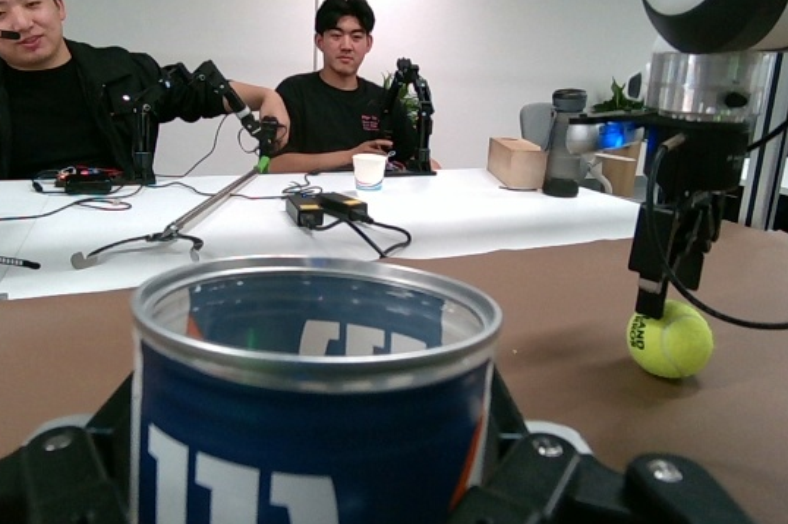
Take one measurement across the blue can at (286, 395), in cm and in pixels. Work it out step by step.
Real size ≈ 6.9 cm
Edges: (134, 395), (488, 395)
Size in the image = 488 - 134 = 354 px
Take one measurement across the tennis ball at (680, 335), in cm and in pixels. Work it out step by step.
Real size ≈ 6.7 cm
Edges: (632, 358), (707, 324)
Size in the image = √((707 - 632)² + (358 - 324)²) = 82 px
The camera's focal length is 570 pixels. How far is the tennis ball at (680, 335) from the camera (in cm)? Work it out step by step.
Depth = focal length · real size / size in the image = 570 · 6.7 / 82 = 46.6 cm
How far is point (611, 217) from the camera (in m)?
1.094
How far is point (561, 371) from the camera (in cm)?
49.8
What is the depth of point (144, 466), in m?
0.104
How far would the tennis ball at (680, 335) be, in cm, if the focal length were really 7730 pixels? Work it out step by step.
Depth = focal length · real size / size in the image = 7730 · 6.7 / 82 = 631.6 cm
